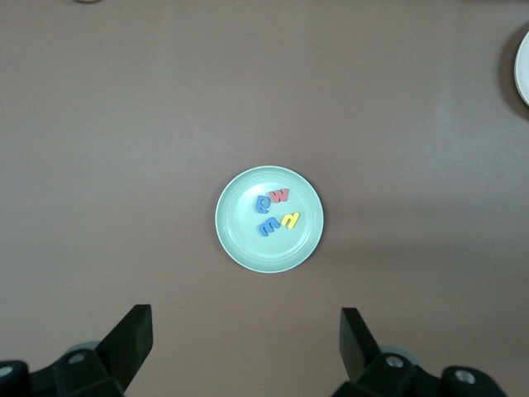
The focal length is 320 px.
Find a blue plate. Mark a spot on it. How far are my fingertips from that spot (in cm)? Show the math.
Where the fingertips would meet: at (246, 323), depth ≈ 16.4 cm
Blue plate: at (269, 215), depth ≈ 61.1 cm
Ahead = object depth - fingertip depth = 61.1 - 16.4 = 44.7 cm
Right of the fingertips ≈ 1.4 cm
Down from the fingertips ≈ -3.7 cm
Straight-line distance = sqrt(ahead^2 + right^2 + down^2) = sqrt(44.7^2 + 1.4^2 + (-3.7)^2) = 44.9 cm
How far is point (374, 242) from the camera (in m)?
0.613
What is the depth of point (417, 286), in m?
0.617
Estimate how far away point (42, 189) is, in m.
0.626
